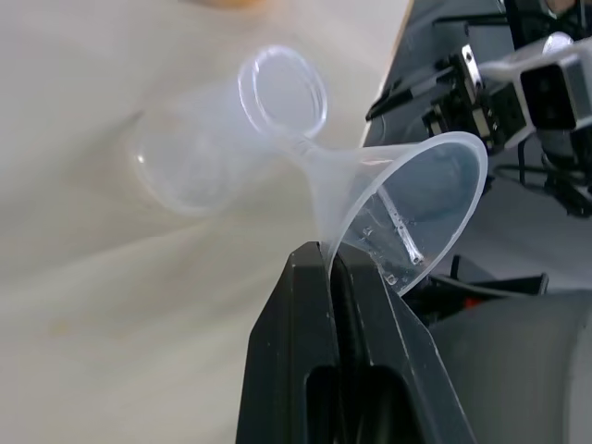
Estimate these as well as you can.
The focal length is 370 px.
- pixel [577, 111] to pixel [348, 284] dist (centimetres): 23
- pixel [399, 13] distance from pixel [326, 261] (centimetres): 43
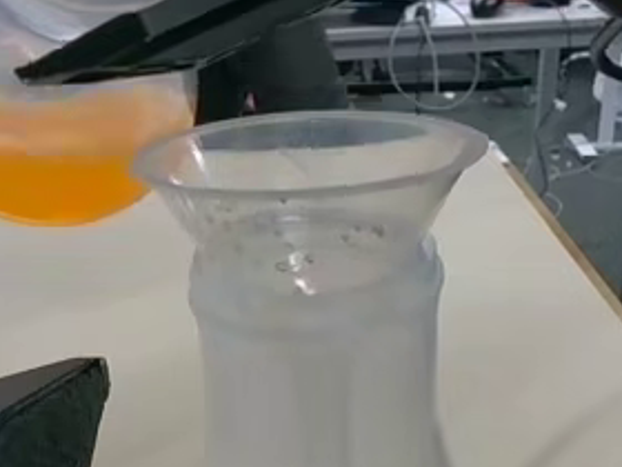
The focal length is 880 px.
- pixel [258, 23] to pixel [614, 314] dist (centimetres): 31
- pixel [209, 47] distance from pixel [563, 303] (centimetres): 32
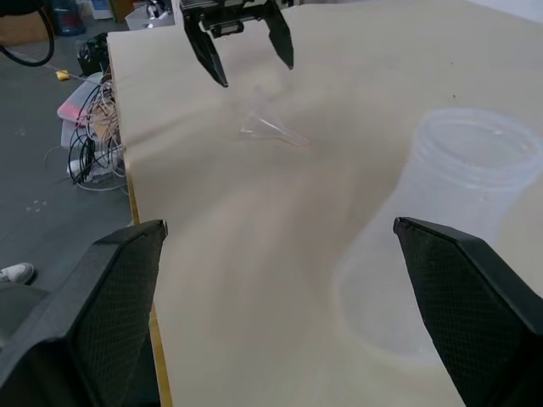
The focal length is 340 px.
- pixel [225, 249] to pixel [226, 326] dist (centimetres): 6
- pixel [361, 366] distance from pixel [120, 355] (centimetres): 16
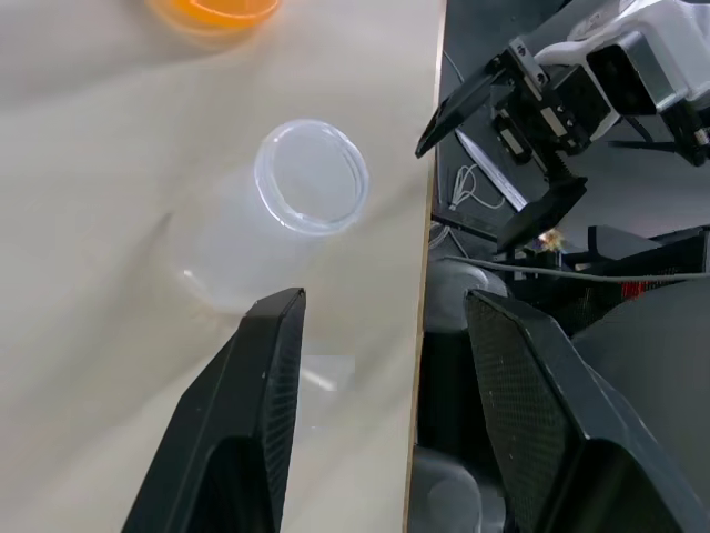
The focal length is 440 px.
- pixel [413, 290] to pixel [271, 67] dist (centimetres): 20
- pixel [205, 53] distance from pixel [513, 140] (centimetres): 22
